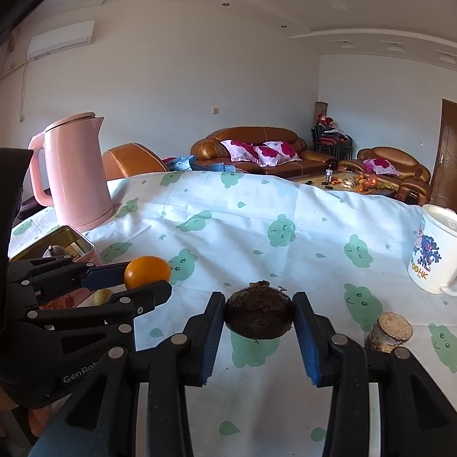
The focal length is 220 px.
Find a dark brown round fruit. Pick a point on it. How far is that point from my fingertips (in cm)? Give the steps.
Where the fingertips would meet: at (258, 301), depth ≈ 12.9 cm
Dark brown round fruit: at (259, 311), depth ≈ 10.4 cm
Forward = object depth - fingertip depth = 10.4 - 12.9 = -2.5 cm
Right of the fingertips ≈ 0.0 cm
Down from the fingertips ≈ -0.2 cm
Total distance = √(forward² + right² + down²) = √((-2.5)² + 0.0² + (-0.2)²) = 2.5 cm
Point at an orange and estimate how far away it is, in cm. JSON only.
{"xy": [144, 270], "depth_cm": 14.9}
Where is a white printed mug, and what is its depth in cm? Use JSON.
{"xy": [435, 254], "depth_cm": 19.7}
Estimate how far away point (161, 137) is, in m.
2.192
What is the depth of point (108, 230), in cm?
32.2
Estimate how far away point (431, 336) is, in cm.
15.8
